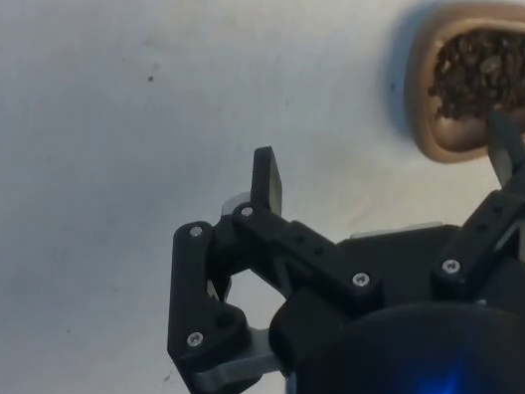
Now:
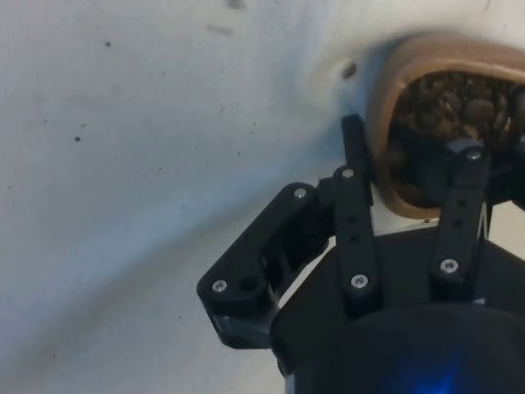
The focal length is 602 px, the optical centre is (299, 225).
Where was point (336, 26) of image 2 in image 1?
out of view
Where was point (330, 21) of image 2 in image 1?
out of view
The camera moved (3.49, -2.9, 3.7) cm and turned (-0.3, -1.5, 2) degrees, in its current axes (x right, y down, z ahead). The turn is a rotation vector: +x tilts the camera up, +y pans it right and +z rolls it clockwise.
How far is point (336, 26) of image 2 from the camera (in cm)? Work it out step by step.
Match in image 1: out of view, so can't triangulate
Depth by eye ≈ 23.5 cm
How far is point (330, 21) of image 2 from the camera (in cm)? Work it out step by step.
Match in image 1: out of view, so can't triangulate
Depth by eye ≈ 23.4 cm
